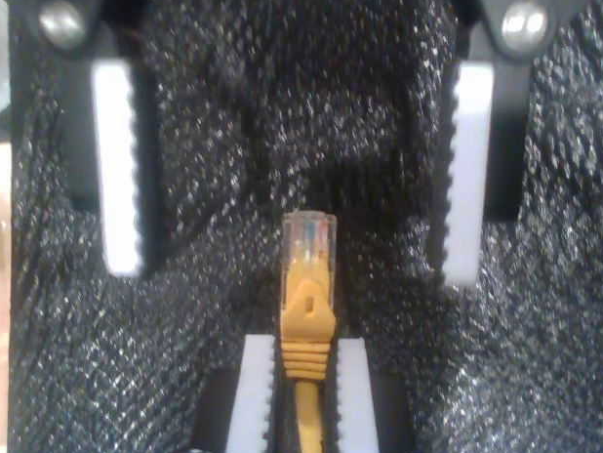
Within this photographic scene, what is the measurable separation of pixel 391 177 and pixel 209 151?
118mm

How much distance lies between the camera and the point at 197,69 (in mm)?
391

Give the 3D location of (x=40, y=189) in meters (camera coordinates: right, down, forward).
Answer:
(-0.175, -0.025, 0.404)

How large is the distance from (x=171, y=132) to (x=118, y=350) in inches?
5.67

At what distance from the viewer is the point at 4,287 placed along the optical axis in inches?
17.18

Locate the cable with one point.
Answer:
(308, 312)

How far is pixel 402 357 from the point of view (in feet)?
1.156

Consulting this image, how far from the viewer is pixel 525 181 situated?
0.353 metres

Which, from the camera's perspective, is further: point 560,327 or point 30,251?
point 30,251

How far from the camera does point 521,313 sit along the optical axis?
1.131 feet

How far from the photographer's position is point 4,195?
0.447 meters

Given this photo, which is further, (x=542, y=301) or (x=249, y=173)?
(x=249, y=173)

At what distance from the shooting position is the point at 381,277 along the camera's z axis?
1.180 feet

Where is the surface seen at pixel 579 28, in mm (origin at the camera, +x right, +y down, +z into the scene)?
(167, -119, 356)

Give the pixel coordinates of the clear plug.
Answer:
[310, 234]

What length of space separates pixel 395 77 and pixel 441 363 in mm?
176

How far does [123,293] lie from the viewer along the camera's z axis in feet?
1.272

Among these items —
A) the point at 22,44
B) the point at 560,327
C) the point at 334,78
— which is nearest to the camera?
the point at 560,327

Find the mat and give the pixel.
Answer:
(285,106)

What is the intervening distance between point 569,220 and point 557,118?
0.061 metres
